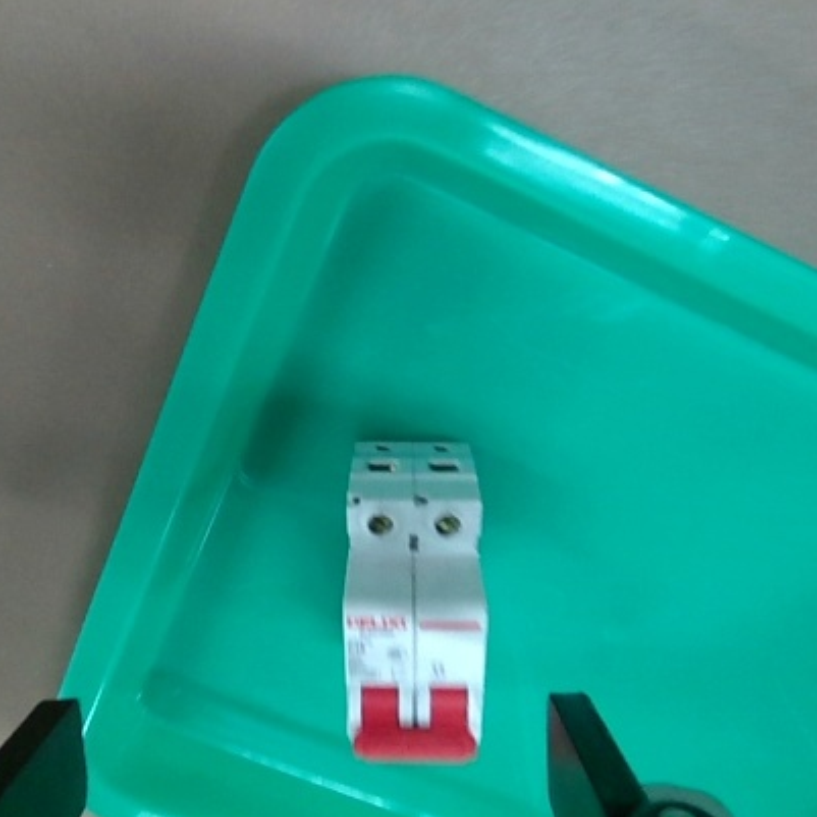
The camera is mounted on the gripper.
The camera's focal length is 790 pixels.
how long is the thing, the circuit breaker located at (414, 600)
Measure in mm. 88 mm
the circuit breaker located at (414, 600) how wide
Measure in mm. 34 mm
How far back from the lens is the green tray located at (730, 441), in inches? 9 in
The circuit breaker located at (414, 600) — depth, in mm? 191 mm
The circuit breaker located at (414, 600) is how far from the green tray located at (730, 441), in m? 0.12 m
